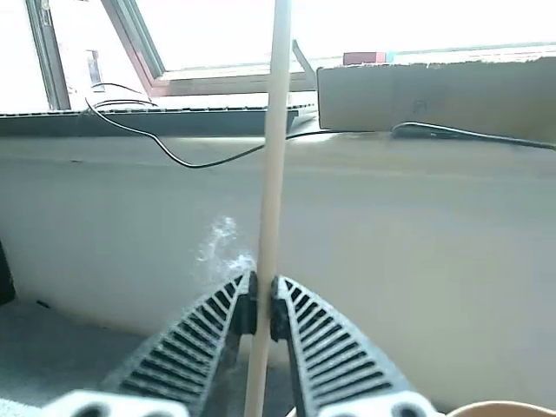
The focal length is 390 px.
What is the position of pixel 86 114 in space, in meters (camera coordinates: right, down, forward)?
(-0.207, -0.097, 0.404)

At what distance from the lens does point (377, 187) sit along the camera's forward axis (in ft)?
1.126

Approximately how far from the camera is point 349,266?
385 mm

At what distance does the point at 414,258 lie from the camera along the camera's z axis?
14.01 inches

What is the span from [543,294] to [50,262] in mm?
611

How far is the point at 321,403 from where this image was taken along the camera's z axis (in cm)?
7.8

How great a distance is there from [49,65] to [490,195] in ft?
2.165

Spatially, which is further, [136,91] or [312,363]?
[136,91]

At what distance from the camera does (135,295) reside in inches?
20.69

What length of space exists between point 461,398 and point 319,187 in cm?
25.0

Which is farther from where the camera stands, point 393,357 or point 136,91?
point 136,91

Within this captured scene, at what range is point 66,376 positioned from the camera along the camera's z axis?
47.5 centimetres

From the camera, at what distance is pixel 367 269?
37.8 centimetres

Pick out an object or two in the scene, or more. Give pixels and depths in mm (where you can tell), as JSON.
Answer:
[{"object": "pale wall", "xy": [417, 226], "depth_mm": 343}, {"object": "wooden chopstick", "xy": [276, 156]}, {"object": "cardboard box", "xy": [434, 91], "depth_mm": 281}]

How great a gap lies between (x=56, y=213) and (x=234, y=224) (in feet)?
0.915

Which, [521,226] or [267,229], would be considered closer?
[267,229]

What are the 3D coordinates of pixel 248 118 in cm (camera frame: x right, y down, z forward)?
(-3.6, -8.3, 35.7)

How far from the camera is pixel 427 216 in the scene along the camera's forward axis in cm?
33.7
